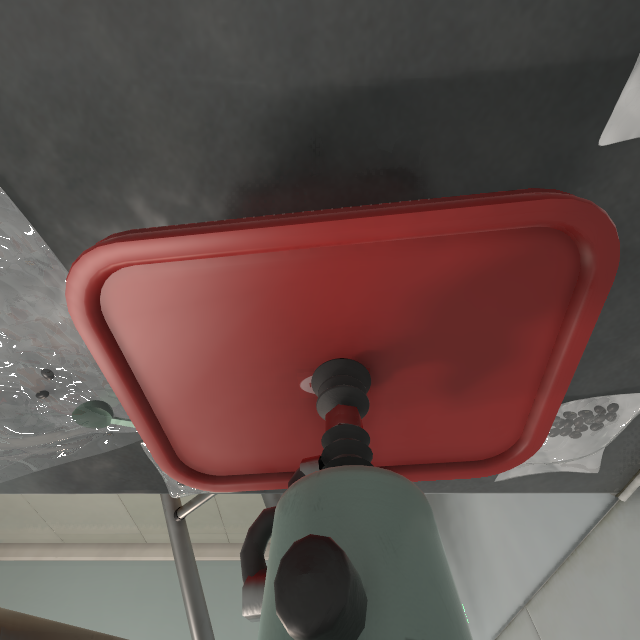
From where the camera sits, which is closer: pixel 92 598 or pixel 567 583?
pixel 567 583

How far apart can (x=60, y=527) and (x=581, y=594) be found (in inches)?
113.44

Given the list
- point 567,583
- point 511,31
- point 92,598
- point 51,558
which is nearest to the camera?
point 511,31

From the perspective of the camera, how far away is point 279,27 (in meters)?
0.13

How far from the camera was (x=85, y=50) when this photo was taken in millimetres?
137

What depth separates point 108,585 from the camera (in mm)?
1874

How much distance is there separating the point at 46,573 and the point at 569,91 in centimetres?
324.3

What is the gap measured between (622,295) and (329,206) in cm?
21.5

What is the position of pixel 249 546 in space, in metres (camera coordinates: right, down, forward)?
(-0.018, 0.058, 0.073)

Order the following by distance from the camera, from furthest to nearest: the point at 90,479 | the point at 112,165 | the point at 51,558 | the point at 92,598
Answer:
the point at 51,558 > the point at 92,598 > the point at 90,479 > the point at 112,165

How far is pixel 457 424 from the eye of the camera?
0.13 metres

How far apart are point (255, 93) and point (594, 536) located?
56.9 centimetres

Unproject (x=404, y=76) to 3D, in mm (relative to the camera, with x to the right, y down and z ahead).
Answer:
(42, -122, 142)

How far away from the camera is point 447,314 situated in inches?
4.06

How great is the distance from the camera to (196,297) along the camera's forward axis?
0.328ft

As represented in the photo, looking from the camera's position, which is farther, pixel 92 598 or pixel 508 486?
pixel 92 598

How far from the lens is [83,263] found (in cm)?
9.0

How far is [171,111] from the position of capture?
0.489ft

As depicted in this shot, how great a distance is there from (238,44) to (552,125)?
167 millimetres

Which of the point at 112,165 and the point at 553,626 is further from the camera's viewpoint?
the point at 553,626

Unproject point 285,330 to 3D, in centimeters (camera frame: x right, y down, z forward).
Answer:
(-1.3, 0.4, 10.6)

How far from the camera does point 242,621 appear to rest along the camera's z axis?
172.4 cm

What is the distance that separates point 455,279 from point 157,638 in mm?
2643
